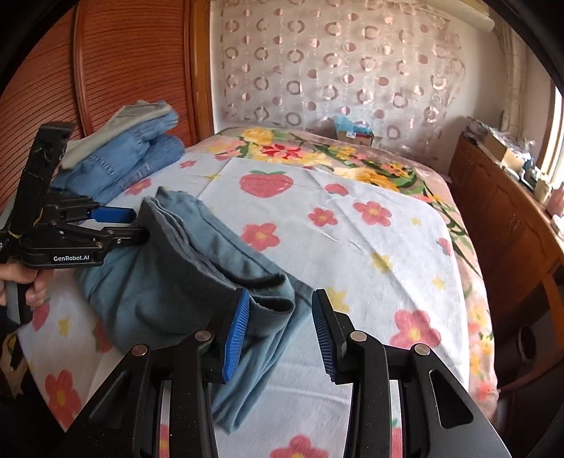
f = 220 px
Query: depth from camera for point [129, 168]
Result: approximately 27.4 cm
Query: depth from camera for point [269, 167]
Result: approximately 35.7 cm
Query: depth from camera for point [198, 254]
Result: approximately 18.4 cm
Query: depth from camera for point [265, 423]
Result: approximately 10.8 cm
